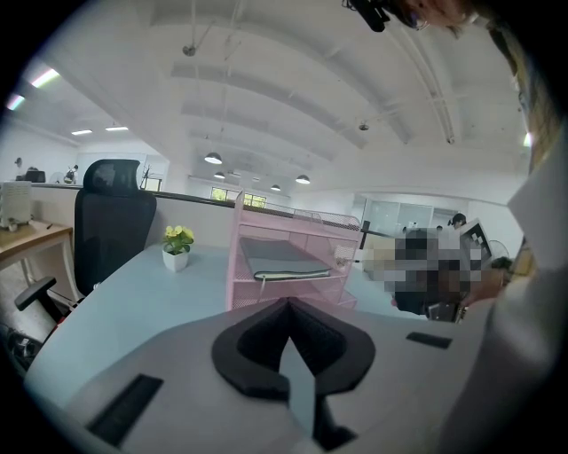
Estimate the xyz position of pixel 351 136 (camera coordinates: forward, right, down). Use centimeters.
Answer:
(296.0, 171.1, -243.8)

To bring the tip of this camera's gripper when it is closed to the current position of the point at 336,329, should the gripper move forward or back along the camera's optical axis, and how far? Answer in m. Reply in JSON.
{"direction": "back", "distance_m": 0.053}

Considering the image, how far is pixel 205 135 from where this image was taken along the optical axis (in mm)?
3326

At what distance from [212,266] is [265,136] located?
4267 mm

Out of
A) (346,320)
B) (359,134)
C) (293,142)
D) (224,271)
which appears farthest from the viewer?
(293,142)

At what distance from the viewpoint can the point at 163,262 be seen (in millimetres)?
382

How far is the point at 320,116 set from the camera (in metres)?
2.574

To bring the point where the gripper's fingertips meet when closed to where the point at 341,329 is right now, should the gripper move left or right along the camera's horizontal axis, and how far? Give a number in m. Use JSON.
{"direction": "right", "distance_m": 0.020}

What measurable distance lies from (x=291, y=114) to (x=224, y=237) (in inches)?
138.33

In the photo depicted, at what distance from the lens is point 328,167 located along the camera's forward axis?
440.4 centimetres

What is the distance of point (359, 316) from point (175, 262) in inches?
19.72

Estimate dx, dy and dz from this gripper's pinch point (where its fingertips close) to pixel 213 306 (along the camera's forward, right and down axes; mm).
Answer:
(175, -192, 144)

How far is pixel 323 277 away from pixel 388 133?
4056 mm

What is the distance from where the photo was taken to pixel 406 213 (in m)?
3.486

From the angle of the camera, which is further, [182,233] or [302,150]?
[302,150]

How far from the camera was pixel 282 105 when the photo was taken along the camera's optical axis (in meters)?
2.445

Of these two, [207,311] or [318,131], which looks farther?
[318,131]

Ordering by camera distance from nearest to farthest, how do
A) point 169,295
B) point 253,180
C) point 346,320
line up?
point 346,320, point 169,295, point 253,180

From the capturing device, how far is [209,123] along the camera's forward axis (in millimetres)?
2922

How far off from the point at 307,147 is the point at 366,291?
4378 millimetres

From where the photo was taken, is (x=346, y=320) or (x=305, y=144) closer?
(x=346, y=320)

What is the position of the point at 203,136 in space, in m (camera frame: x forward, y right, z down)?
(3.356, -2.632, -2.938)

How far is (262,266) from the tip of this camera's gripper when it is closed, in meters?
0.096

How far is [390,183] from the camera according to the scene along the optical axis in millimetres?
2867

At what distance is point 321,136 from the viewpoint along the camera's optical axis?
3250 millimetres

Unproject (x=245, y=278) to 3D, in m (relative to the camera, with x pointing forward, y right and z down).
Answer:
(0.175, -0.057, 0.070)

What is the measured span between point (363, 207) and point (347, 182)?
1.148m
